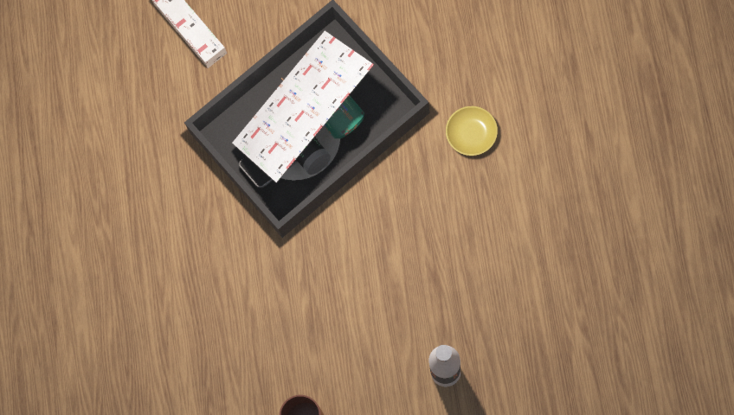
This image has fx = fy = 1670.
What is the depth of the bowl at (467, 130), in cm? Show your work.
Physical span ≈ 10.5 cm
Edge pixels: (446, 130), (497, 130)
Span in pixels = 497 - 446 = 51 px
Depth = focal length × physical span / span in pixels = 1670 × 10.5 / 51 = 343.8 cm
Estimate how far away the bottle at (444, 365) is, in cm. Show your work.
Physical span ≈ 5.7 cm
Edge pixels: (429, 365), (460, 365)
Span in pixels = 460 - 429 = 31 px
Depth = focal length × physical span / span in pixels = 1670 × 5.7 / 31 = 307.1 cm
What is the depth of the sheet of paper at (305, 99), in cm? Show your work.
Physical span ≈ 29.5 cm
Edge pixels: (254, 162), (348, 48)
Span in pixels = √((348 - 254)² + (162 - 48)²) = 148 px
Depth = focal length × physical span / span in pixels = 1670 × 29.5 / 148 = 332.9 cm
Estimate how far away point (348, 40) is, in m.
3.502
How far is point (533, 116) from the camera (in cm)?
344.0
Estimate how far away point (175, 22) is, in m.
3.498
